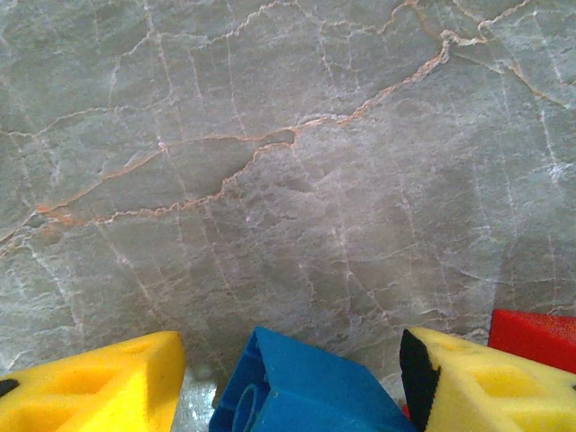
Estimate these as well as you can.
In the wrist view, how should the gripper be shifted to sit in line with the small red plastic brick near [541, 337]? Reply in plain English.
The horizontal and vertical correction to target the small red plastic brick near [541, 337] is 6.6 cm right and 0.3 cm up.
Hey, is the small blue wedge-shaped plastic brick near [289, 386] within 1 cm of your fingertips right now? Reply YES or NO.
NO
